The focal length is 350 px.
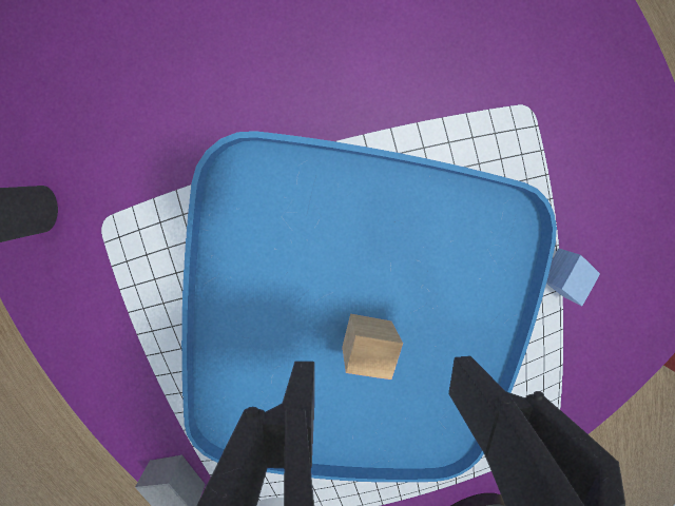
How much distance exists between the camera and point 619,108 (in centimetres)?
22.8

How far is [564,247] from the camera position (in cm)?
24.8

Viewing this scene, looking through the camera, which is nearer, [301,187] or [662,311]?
[301,187]

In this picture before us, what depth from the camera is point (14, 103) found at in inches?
7.88

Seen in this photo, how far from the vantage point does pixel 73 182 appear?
21.9 cm

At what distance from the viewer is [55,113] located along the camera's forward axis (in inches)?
8.14

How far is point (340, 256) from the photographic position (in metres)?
0.23

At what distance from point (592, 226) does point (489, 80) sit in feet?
0.49

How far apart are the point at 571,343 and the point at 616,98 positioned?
226 millimetres

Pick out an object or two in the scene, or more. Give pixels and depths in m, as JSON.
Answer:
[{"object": "block", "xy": [371, 347], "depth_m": 0.207}, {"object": "tray", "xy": [339, 259], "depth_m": 0.236}, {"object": "cylinder", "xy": [11, 213], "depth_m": 0.167}]

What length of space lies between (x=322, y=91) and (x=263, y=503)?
35.7 centimetres

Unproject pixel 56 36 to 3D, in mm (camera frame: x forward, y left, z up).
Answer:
(193, 239, 186)

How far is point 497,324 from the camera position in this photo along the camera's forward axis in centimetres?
25.1

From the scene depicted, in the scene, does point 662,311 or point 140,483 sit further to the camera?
point 662,311

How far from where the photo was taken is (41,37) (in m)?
0.19

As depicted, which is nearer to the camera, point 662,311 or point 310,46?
point 310,46

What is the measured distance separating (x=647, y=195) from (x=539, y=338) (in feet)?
0.59

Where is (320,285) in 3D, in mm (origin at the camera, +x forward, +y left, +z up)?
(238, 12, -22)
